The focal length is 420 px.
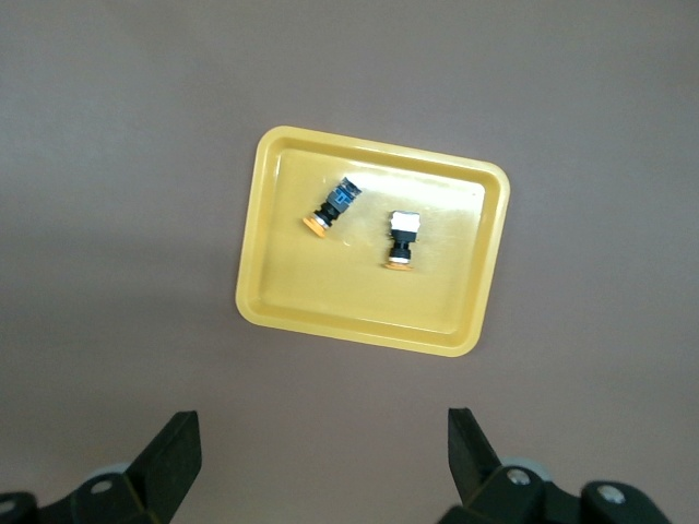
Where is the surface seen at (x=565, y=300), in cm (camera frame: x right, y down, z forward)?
(30.0, 5.2, 59.1)

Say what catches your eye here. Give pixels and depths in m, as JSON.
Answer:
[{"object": "yellow tray", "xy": [360, 329], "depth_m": 0.580}]

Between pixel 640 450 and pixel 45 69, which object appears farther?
pixel 640 450

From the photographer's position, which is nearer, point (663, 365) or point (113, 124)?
point (113, 124)

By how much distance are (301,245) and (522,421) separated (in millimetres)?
410

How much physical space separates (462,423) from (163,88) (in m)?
0.585

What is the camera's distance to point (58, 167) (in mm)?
571

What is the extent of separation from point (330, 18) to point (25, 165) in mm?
457

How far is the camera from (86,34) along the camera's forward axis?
0.550m

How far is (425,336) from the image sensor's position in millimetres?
589

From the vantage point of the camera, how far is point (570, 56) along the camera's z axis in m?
0.551

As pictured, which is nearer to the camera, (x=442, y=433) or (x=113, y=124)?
(x=113, y=124)

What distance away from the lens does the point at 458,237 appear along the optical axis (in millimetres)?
583

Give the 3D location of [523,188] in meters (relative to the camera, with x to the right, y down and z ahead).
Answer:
(0.233, -0.103, 0.572)

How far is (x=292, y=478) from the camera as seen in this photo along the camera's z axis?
24.64 inches

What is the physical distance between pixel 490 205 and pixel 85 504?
545 millimetres

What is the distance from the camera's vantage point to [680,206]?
57.4 centimetres

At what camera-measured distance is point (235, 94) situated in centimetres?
55.9
